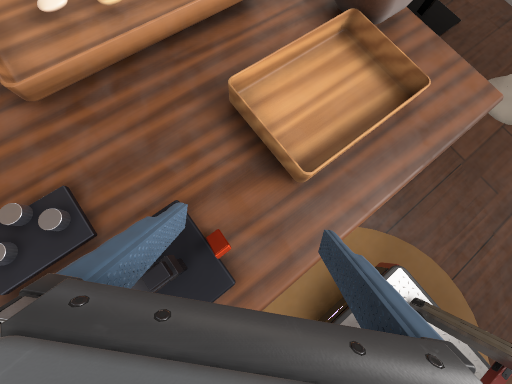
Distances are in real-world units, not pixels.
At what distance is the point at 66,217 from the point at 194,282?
0.216 metres

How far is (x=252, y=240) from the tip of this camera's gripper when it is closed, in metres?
0.160

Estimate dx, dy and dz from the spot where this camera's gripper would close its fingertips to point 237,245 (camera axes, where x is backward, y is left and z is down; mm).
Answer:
(-150, 29, 53)

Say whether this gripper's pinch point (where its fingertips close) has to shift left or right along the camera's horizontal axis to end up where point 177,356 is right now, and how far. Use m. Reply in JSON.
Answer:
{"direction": "left", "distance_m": 0.018}

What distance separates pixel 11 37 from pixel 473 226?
6.308 ft

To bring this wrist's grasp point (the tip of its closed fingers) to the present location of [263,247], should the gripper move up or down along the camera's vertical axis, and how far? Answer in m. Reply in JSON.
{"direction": "down", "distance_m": 0.057}

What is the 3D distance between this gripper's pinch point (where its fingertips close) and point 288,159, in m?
0.181

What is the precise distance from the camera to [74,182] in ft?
1.187

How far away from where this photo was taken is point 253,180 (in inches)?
15.16

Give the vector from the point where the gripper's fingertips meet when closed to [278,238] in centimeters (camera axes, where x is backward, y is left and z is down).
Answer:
(-15.8, -3.9, 4.3)

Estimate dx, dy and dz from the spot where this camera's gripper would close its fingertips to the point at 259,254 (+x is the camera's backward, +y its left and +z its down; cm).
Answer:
(-14.9, -0.7, 6.7)

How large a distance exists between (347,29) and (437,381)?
1.971 feet

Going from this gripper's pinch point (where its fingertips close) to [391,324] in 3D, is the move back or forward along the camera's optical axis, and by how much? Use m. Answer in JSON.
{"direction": "back", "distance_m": 0.106}

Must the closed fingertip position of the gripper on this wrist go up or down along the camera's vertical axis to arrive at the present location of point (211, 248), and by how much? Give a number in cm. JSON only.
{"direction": "down", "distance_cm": 4.7}

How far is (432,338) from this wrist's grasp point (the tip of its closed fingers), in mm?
140

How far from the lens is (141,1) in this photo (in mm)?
431

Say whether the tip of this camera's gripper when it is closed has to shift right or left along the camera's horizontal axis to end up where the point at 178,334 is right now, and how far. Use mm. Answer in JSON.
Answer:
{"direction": "left", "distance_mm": 19}

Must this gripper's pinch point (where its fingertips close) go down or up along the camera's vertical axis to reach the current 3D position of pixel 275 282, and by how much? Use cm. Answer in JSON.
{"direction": "down", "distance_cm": 10.9}

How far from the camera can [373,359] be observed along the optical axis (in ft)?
0.204

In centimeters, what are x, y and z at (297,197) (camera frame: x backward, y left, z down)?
(-38.3, -7.3, 1.0)
